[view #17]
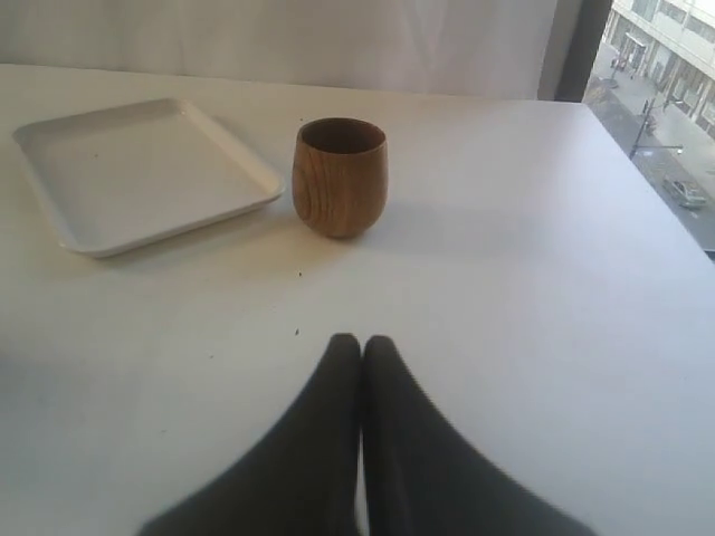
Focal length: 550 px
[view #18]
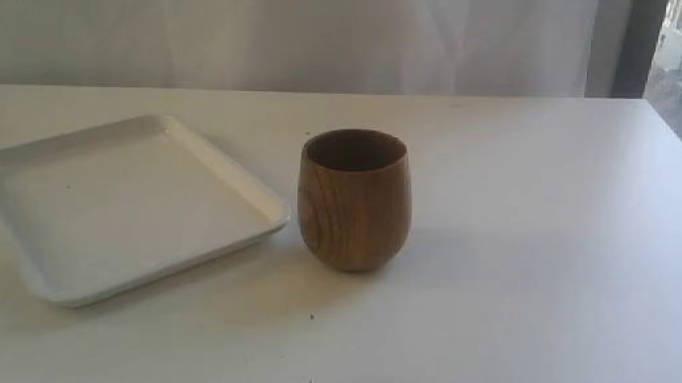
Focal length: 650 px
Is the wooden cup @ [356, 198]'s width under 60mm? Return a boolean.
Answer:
False
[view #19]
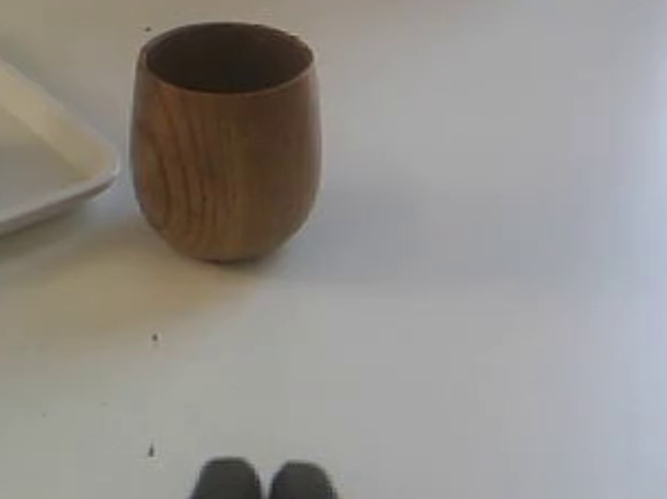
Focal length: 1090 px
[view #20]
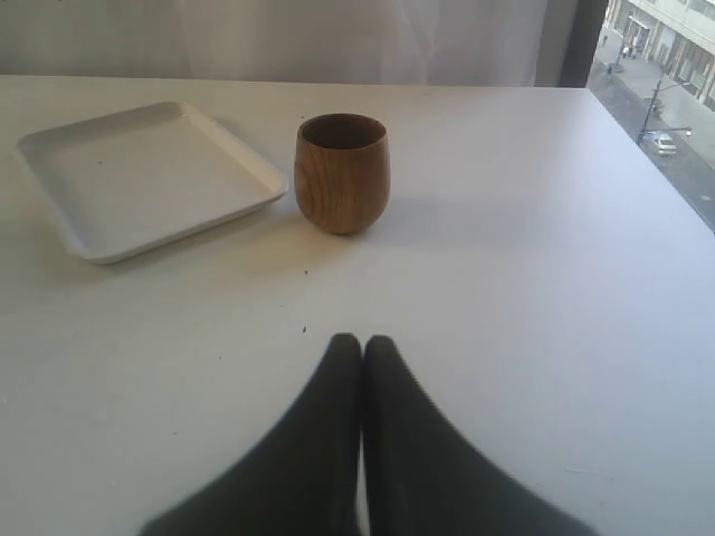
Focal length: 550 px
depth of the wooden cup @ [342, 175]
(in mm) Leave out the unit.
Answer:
423
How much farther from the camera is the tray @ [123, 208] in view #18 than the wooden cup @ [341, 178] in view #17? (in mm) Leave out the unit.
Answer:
129
